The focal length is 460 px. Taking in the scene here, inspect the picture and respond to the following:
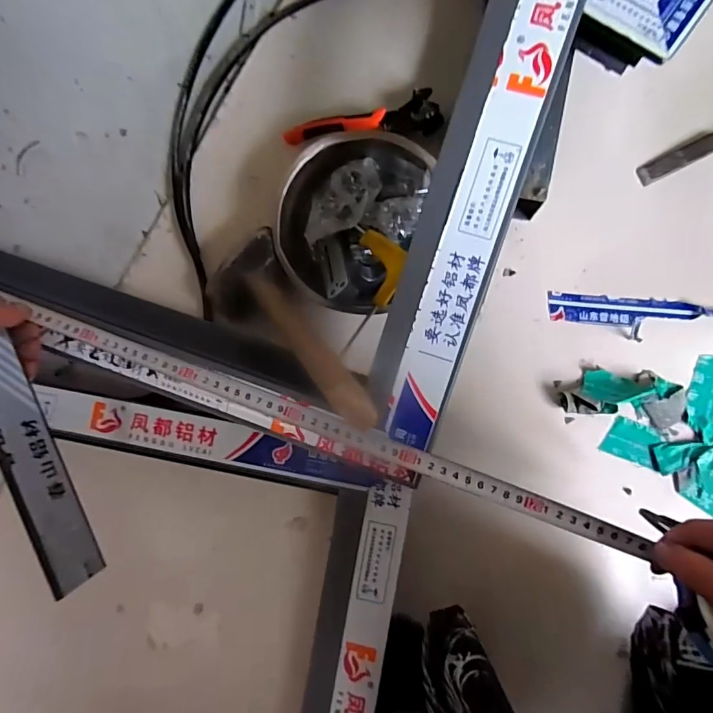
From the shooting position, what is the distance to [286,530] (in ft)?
1.648

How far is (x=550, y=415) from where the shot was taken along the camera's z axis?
488 millimetres

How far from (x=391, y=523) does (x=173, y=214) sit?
0.423 meters

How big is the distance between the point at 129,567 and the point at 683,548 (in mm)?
520

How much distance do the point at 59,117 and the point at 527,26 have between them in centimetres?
54.8

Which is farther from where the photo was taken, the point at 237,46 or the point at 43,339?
the point at 237,46

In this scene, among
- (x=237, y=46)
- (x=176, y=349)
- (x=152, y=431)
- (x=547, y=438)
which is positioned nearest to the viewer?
(x=176, y=349)

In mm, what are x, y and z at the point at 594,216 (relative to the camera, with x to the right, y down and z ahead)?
(263, -155, 503)

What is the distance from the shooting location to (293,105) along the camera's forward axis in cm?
53.3

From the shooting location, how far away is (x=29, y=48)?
57.8 centimetres

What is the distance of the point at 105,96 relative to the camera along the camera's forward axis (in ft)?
1.842

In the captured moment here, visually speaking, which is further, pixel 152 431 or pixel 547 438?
pixel 547 438

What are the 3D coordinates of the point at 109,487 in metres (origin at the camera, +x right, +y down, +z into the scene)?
(-0.314, 0.167, 0.579)

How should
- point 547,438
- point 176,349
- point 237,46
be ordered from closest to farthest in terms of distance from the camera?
1. point 176,349
2. point 547,438
3. point 237,46

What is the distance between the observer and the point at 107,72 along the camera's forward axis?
0.565 m

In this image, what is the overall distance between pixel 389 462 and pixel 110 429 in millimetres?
279

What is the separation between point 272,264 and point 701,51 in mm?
523

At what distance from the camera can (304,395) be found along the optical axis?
38.1 cm

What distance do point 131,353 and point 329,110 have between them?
0.352 m

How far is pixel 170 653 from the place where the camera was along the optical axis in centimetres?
49.2

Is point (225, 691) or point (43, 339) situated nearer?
point (43, 339)

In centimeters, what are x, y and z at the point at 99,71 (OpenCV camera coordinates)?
(-31.9, -35.4, 56.6)

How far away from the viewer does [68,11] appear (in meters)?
0.576
